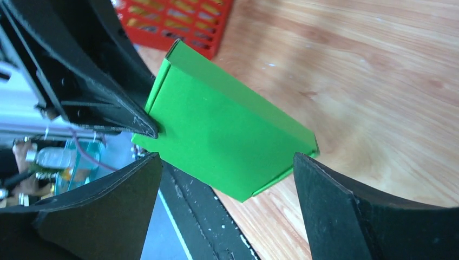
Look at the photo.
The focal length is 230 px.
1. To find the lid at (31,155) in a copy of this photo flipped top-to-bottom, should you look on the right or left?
left
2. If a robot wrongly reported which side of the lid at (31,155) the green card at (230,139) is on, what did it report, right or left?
left
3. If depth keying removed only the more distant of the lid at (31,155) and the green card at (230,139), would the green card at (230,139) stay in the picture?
yes
